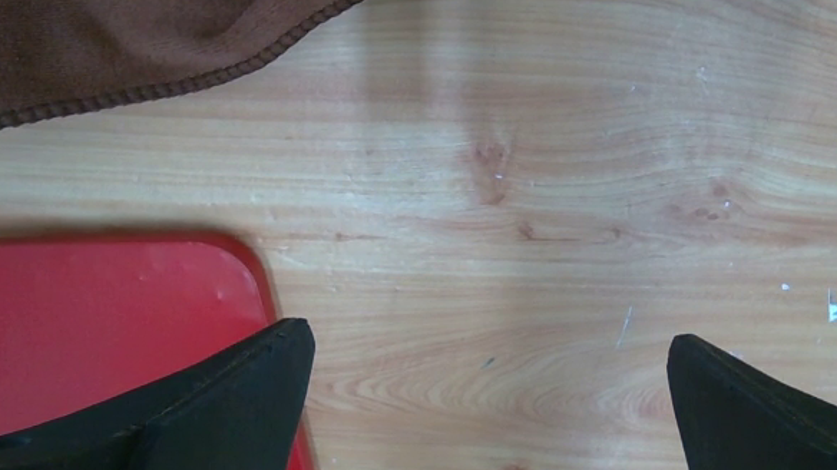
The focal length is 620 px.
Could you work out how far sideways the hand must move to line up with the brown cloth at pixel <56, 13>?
0.145 metres left to line up with the brown cloth at pixel <56, 13>.
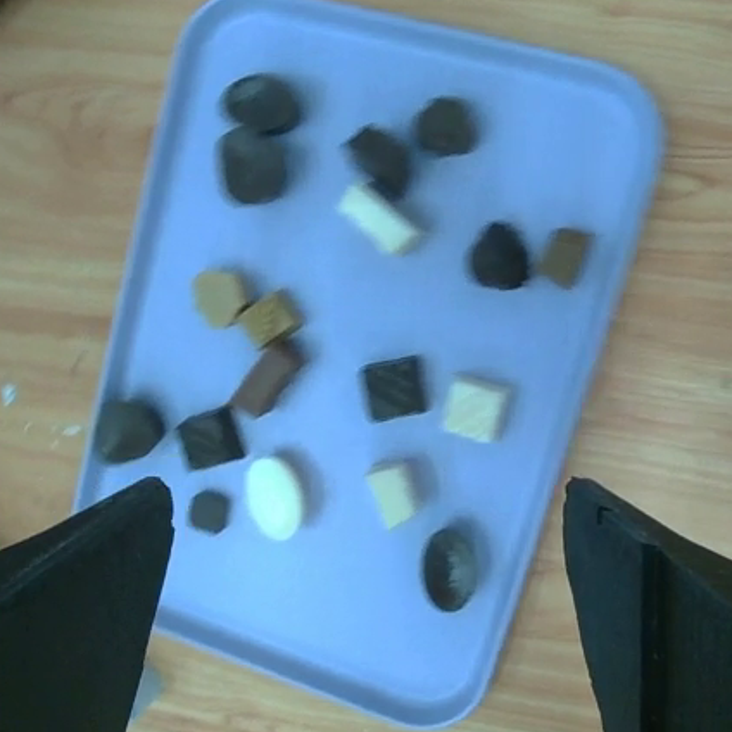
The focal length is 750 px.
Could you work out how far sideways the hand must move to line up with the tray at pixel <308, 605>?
0.037 metres left to line up with the tray at pixel <308, 605>.
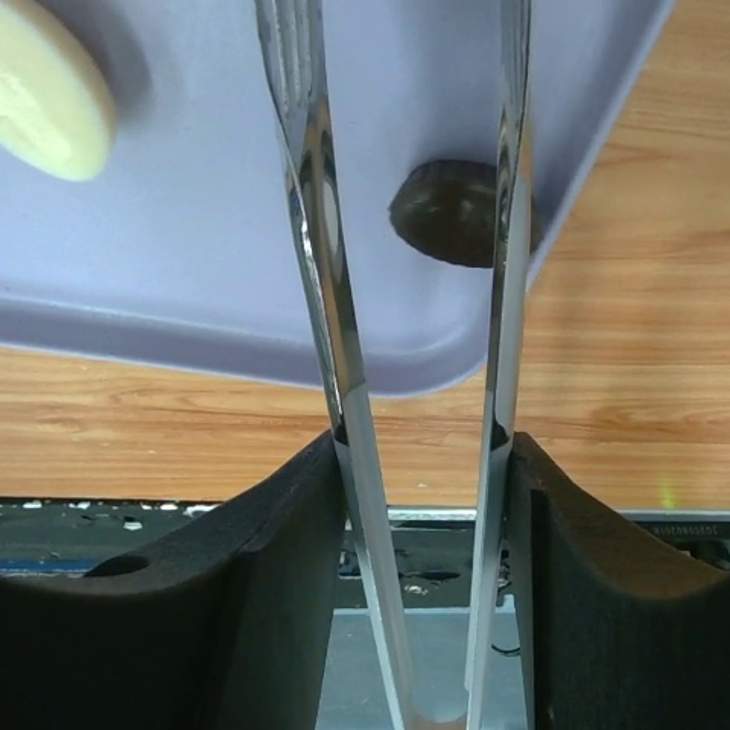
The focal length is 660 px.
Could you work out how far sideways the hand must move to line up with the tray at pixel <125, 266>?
0.086 metres left to line up with the tray at pixel <125, 266>.
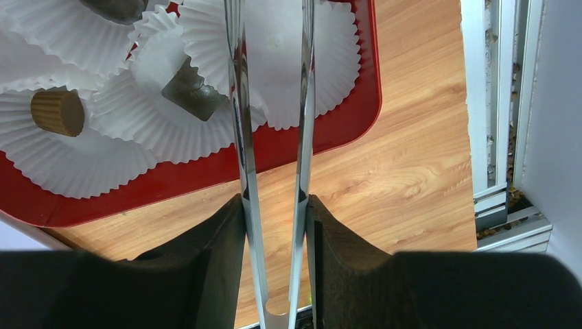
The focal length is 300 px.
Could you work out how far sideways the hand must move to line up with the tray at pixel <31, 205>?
0.127 metres left to line up with the tray at pixel <31, 205>.
